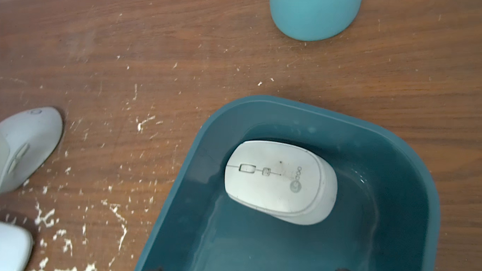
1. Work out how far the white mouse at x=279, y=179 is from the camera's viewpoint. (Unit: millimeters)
191 mm
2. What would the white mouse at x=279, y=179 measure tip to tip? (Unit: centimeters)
9.6 cm
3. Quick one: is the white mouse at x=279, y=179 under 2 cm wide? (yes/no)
no
